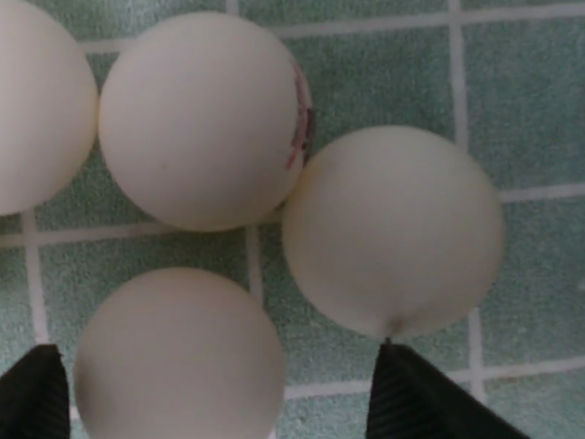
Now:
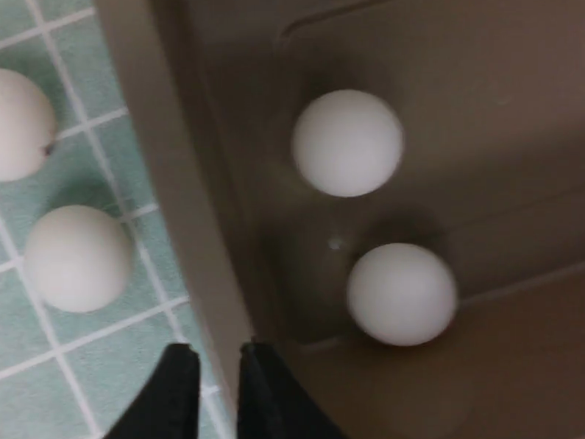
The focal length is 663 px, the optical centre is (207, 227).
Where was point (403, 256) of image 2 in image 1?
out of view
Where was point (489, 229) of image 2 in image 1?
out of view
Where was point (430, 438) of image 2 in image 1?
out of view
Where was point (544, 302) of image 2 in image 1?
out of view
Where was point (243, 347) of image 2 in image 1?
on the gripper
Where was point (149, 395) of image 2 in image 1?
on the gripper
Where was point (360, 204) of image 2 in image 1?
out of view
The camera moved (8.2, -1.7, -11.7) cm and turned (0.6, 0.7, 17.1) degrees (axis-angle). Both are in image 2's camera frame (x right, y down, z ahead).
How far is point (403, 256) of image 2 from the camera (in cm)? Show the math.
Same point in image 1: out of view, so can't triangulate
Estimated depth ≈ 25.7 cm
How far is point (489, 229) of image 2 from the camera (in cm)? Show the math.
Same point in image 1: out of view, so can't triangulate
Estimated depth ≈ 27.6 cm
